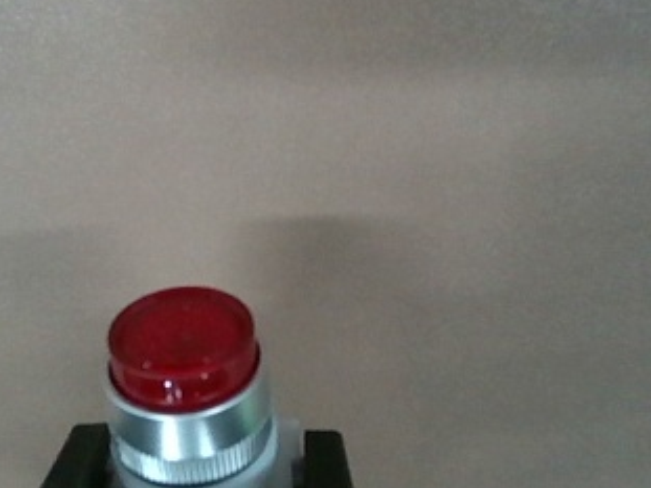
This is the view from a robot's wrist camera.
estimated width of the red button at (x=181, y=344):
2.3 cm
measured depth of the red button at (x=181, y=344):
12.7 cm
